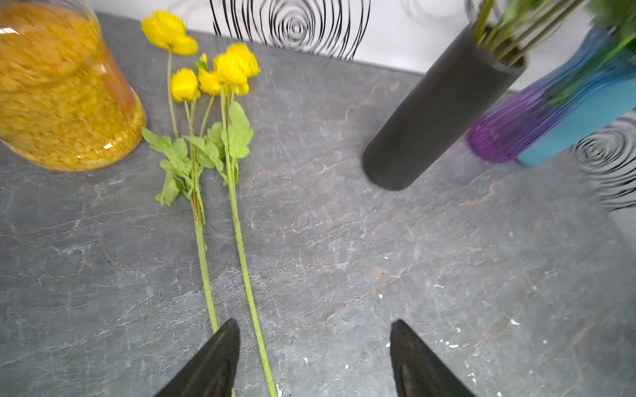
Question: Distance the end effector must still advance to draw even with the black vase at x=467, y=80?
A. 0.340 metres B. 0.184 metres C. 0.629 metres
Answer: B.

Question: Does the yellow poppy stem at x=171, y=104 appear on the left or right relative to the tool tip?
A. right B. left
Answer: B.

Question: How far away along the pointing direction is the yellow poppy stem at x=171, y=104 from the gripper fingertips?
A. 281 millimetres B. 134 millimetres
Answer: A.

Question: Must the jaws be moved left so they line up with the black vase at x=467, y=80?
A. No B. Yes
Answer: A.

